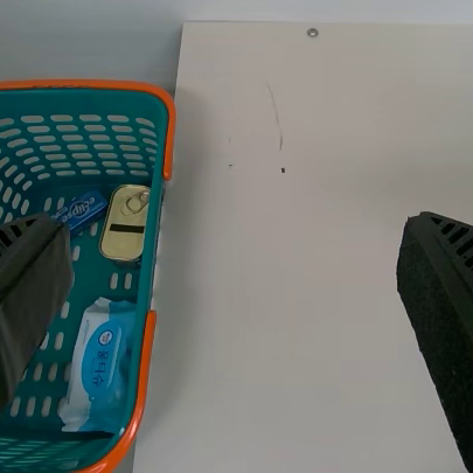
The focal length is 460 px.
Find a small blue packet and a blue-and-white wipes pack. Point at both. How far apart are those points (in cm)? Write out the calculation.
Small blue packet: pixel (85, 207), depth ≈ 61.2 cm
Blue-and-white wipes pack: pixel (94, 408), depth ≈ 47.3 cm
Offset in the image plane ≈ 21.3 cm
Depth offset = 61.2 − 47.3 = 13.9 cm
Distance = √(offset in the image plane² + depth offset²) = √(21.3² + 13.9²) = 25.4 cm
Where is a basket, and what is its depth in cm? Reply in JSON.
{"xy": [0, 152], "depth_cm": 55.9}
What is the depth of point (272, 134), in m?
0.526
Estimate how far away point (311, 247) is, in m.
0.465
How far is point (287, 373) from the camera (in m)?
0.410
